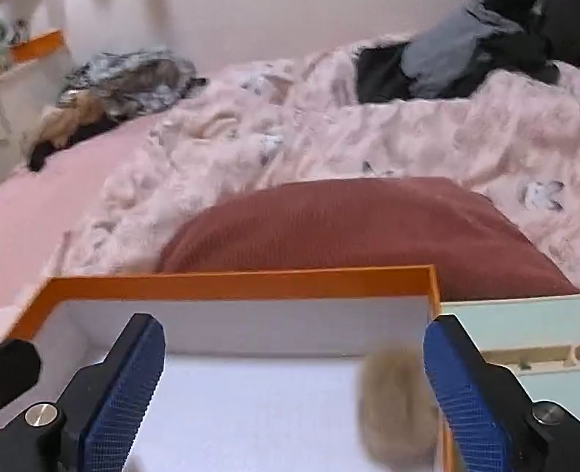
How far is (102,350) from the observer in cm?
29.6

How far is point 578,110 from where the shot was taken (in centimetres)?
52.5

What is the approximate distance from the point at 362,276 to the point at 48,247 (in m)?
0.710

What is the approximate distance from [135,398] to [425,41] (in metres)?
1.044

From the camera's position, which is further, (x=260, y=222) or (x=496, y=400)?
(x=260, y=222)

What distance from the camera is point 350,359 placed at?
25.7cm

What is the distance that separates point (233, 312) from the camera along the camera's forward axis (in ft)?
0.834

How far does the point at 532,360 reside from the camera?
0.227 meters

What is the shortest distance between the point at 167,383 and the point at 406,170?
446 mm

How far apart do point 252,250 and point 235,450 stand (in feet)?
0.500

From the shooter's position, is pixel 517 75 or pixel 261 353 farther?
pixel 517 75

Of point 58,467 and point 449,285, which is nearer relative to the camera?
point 58,467

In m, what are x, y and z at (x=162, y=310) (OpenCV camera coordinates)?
(-0.076, 0.045, 0.264)

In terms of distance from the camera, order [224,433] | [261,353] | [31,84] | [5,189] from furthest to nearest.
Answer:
1. [31,84]
2. [5,189]
3. [261,353]
4. [224,433]

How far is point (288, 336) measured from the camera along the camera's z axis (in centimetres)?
25.7

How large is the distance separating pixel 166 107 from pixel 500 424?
1383 millimetres

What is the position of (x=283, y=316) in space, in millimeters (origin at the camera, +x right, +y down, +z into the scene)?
(-3, 44, 249)

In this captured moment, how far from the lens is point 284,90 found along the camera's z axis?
0.990 metres

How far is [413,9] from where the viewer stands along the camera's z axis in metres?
1.135

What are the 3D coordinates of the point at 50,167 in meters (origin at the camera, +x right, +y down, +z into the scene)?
(-0.670, -0.182, 1.139)

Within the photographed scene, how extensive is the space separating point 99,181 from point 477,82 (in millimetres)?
840

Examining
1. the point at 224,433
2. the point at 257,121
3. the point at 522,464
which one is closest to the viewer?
the point at 522,464

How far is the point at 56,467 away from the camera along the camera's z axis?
0.064 m
